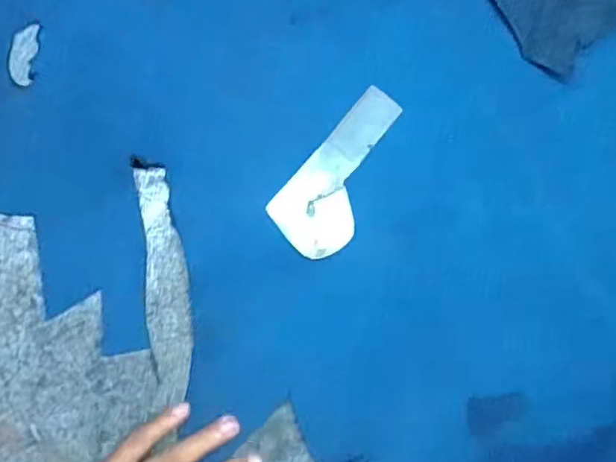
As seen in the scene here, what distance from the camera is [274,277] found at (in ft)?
1.400

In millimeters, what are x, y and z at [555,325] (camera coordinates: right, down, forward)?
(193, 73, 437)

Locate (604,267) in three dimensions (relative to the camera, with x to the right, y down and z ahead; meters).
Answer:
(0.233, 0.028, 0.442)

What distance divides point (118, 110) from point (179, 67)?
0.188 ft

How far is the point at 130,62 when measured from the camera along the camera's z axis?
43.5 centimetres

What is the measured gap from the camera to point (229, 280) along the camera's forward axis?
1.387ft

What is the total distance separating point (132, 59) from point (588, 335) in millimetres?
413

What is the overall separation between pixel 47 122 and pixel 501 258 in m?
0.367

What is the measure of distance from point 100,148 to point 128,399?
0.609ft

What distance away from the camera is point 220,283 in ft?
1.384

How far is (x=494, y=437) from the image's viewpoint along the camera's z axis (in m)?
0.421

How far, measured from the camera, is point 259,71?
0.447m

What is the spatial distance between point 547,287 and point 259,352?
0.231 metres

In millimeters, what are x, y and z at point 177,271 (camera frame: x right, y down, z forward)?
(-97, 30, 418)

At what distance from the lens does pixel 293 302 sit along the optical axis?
1.397 feet

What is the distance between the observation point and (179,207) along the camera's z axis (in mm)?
423

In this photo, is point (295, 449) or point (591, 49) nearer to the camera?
point (295, 449)

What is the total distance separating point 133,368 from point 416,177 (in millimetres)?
259

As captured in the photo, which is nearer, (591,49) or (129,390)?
(129,390)

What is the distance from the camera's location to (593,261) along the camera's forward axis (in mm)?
443

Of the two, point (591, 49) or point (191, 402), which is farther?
point (591, 49)
